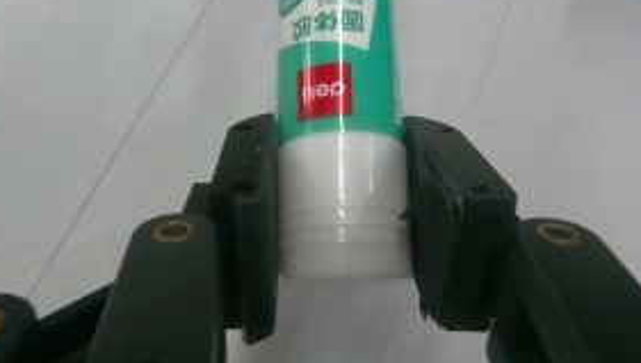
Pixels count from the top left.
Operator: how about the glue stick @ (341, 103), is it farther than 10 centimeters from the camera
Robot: no
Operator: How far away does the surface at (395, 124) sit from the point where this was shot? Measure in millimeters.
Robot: approximately 85 millimeters
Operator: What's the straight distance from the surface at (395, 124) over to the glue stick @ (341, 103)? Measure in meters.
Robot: approximately 0.010 meters
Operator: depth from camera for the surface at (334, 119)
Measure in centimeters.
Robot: approximately 8.1 centimeters
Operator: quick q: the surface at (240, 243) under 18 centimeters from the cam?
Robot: yes
